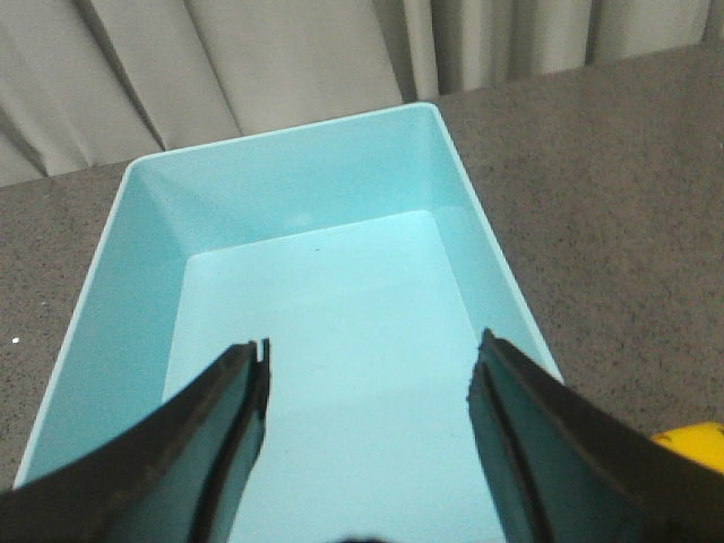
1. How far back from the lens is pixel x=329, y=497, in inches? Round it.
12 in.
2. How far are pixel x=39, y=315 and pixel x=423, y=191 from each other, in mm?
339 mm.
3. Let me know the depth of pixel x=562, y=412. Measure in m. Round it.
0.08 m.
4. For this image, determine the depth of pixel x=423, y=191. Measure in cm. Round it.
47 cm.
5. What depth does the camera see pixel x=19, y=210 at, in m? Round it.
0.59 m.
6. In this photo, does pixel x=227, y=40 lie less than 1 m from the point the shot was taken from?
Yes.
